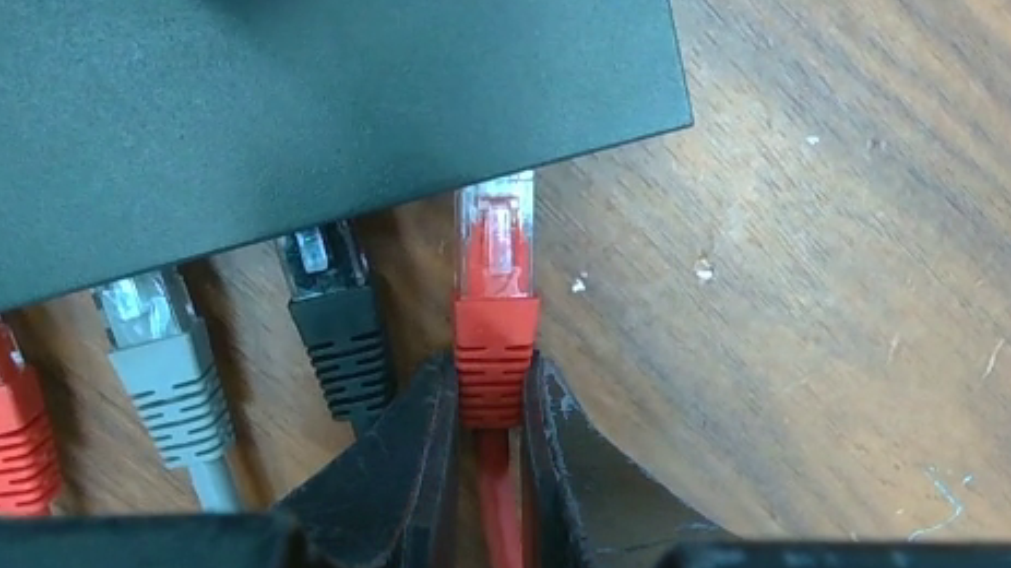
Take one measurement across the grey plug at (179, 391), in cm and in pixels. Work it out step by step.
True size ≈ 1.3 cm
Edge pixels: (134, 404), (218, 381)
Size in the image = √((218 - 134)² + (404 - 381)²) = 87 px
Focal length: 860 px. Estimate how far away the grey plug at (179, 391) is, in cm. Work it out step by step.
Distance from the camera = focal length · true size / size in the image = 860 · 1.3 / 87 = 12.9 cm
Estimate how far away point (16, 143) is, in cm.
11.3
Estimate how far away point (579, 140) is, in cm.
11.7
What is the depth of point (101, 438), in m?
0.151
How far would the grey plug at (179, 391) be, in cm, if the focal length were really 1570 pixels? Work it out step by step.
Distance from the camera = focal length · true size / size in the image = 1570 · 1.3 / 87 = 23.5 cm
